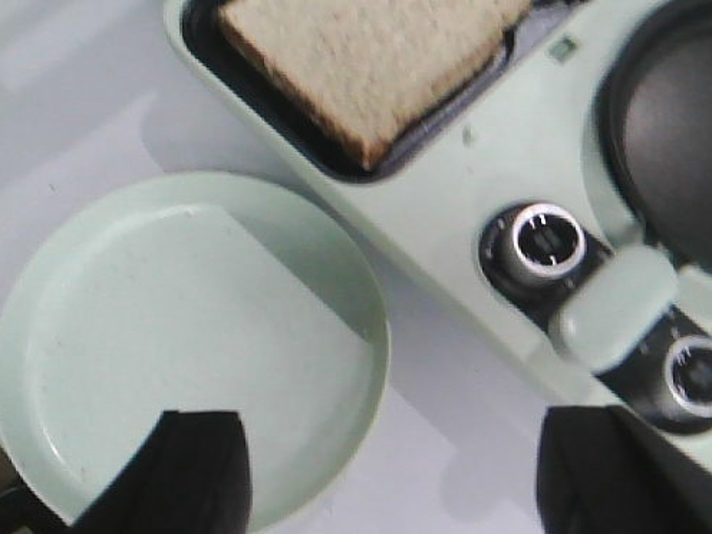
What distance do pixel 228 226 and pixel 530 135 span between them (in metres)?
0.159

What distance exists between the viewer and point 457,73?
1.079ft

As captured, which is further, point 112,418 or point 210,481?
point 112,418

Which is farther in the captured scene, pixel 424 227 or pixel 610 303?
pixel 424 227

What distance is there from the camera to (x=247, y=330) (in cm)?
35.7

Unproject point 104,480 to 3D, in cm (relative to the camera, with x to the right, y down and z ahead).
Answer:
(-11.7, 10.0, 33.6)

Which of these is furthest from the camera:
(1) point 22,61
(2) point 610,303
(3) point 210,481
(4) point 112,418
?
(1) point 22,61

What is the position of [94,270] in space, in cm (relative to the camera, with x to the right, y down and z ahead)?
(-13.2, 0.2, 36.2)

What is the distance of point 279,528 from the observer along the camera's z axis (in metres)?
0.337

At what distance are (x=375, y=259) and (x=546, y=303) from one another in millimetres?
101

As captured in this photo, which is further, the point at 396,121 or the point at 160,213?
the point at 160,213

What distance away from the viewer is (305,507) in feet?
1.048

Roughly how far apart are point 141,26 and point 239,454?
1.169 ft

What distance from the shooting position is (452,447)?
1.152 feet

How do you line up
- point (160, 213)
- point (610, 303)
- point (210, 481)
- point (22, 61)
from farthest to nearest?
point (22, 61), point (160, 213), point (610, 303), point (210, 481)

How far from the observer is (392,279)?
371 mm

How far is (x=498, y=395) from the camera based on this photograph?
14.11 inches

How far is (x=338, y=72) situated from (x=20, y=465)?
0.231 meters

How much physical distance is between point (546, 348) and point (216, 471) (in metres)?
0.228

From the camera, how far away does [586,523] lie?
9.0 centimetres

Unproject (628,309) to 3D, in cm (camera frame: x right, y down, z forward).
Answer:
(10.5, 1.6, 27.0)

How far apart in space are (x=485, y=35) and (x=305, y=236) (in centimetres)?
13.2

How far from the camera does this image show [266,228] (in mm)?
370
